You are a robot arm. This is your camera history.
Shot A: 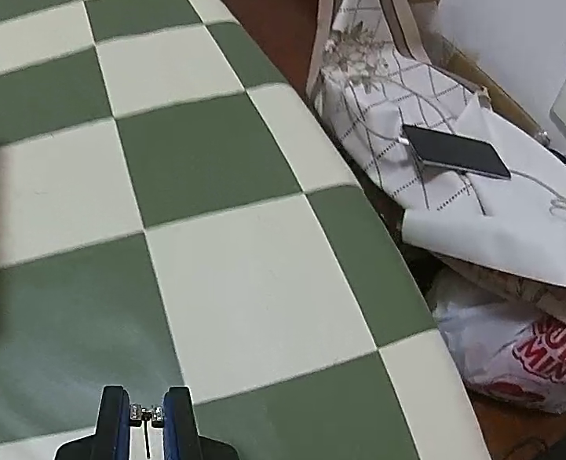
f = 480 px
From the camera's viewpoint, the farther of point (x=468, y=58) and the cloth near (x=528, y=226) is point (x=468, y=58).
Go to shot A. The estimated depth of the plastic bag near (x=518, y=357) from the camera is 50.6 cm.
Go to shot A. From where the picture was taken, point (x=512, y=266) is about 45.9 cm away.
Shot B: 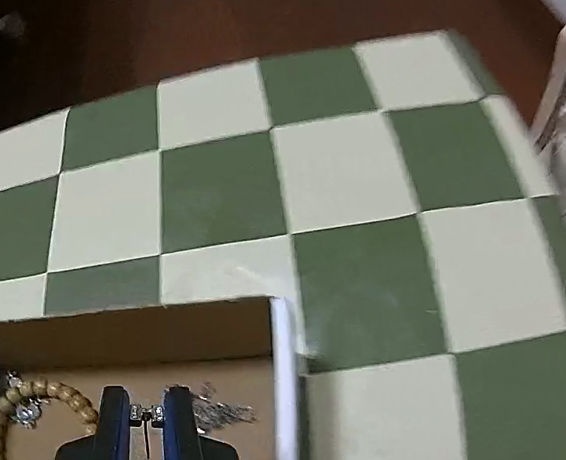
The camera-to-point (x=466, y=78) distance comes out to 30.6 cm.
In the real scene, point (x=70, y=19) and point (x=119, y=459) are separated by 134.8 cm, point to point.
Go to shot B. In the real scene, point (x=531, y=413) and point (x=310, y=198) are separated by 16.3 cm, point to point.
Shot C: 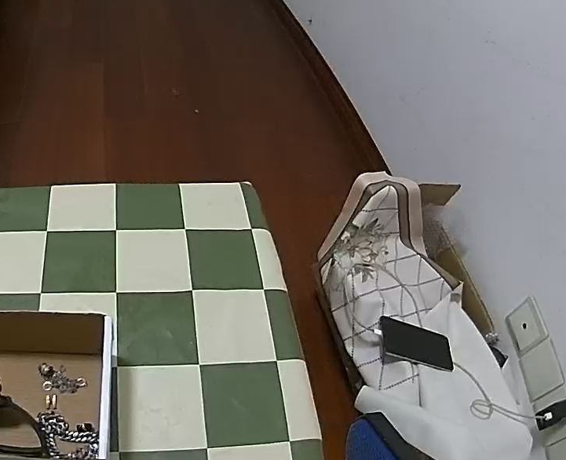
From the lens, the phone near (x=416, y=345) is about 76.9 cm away.
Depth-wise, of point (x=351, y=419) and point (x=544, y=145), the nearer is point (x=544, y=145).
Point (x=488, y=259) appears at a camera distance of 89.8 cm.
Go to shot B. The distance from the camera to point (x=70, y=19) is 115.2 cm.
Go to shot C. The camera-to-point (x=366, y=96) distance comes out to 133.2 cm.
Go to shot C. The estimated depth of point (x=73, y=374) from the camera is 36.5 cm.
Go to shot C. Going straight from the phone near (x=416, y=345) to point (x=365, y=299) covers 11.5 cm.
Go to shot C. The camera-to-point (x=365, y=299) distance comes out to 79.0 cm.
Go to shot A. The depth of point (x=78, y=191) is 20.2 cm.
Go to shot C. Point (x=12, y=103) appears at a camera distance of 118.2 cm.
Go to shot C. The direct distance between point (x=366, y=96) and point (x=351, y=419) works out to 86.5 cm.
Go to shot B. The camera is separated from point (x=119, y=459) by 8.4 cm.
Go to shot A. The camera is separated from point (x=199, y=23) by 29.6 cm.
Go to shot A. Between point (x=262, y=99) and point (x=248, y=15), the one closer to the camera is point (x=262, y=99).
